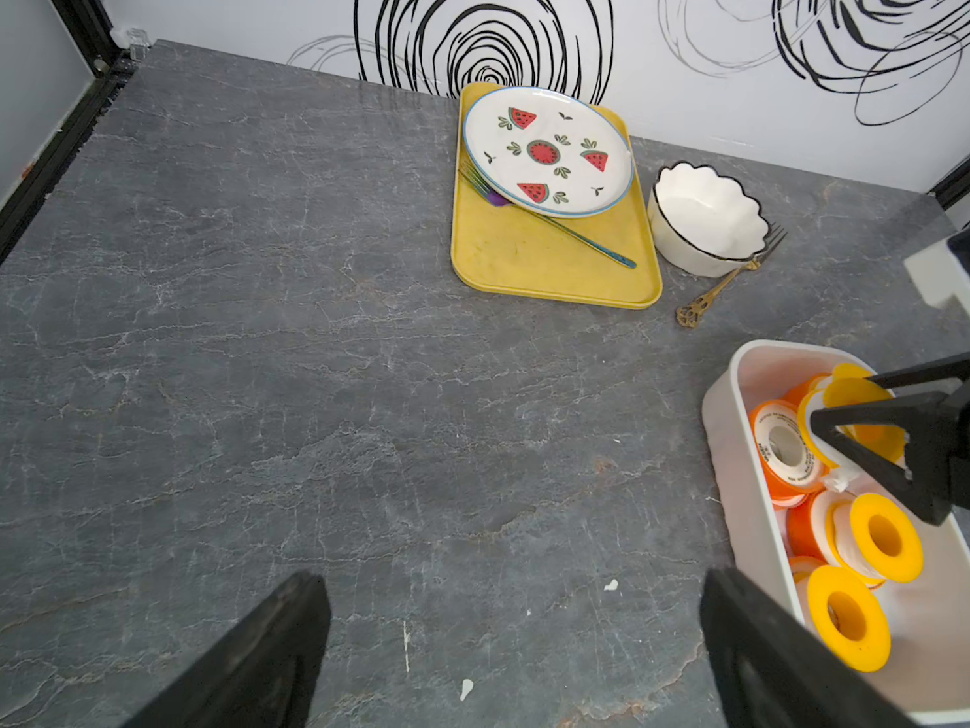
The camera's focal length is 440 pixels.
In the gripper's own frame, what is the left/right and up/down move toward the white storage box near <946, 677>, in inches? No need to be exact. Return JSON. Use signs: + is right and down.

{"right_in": 12, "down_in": 10}

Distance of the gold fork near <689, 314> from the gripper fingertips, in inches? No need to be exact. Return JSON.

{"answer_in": 16}

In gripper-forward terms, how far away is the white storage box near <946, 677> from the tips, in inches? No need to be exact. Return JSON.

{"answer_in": 4}

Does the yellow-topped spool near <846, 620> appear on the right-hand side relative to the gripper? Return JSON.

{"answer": true}

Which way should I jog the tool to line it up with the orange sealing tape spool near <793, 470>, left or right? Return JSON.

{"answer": "right"}

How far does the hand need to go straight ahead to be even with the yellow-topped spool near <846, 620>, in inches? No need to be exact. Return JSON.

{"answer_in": 5}

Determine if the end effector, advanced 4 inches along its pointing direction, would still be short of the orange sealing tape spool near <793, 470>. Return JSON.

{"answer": true}

